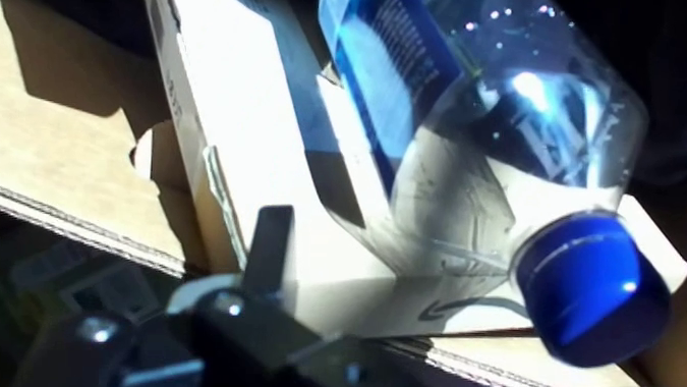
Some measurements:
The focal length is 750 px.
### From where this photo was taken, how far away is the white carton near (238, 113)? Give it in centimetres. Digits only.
24.2

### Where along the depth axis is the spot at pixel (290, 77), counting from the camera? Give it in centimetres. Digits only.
26.7

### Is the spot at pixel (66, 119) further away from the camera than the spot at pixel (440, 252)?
Yes.

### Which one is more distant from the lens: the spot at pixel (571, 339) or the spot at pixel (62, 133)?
spot at pixel (62, 133)

